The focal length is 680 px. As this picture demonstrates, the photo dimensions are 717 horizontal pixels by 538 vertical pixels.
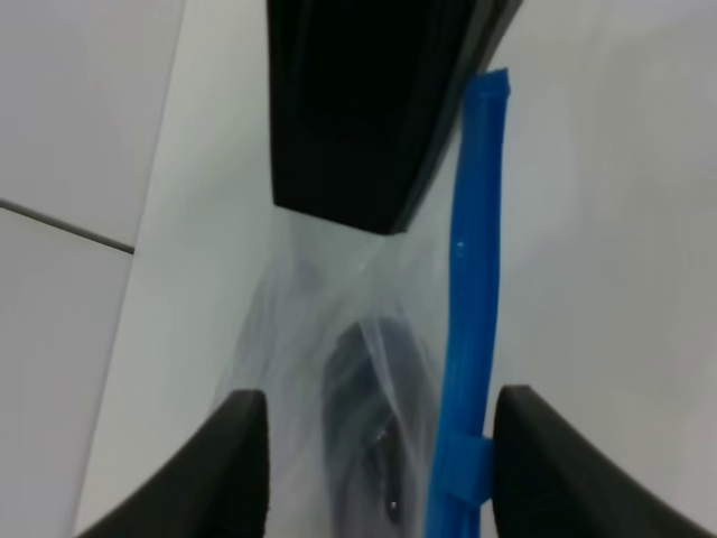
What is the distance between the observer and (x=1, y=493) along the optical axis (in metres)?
0.369

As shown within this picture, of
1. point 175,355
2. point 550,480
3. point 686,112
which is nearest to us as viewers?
point 550,480

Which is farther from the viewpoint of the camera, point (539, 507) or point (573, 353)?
point (573, 353)

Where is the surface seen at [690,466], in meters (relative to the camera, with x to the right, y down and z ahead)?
(0.082, 0.049, 0.173)

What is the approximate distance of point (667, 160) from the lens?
0.634 ft

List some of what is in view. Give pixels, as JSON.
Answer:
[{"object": "strip", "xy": [476, 281]}]

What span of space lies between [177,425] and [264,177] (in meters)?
0.120

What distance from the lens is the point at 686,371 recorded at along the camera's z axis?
0.585 feet

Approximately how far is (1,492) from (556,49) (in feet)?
1.158

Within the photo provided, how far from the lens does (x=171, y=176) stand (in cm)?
35.8

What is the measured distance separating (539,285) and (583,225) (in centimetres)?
2.2

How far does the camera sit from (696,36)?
0.647ft

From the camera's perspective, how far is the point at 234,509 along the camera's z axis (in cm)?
10.0

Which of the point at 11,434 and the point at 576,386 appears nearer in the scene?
the point at 576,386

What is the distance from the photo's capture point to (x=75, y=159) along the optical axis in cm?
39.6

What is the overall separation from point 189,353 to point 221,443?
8.95 inches

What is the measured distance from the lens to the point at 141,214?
0.368m

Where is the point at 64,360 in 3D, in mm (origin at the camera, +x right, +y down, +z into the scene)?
(-162, 47, 369)
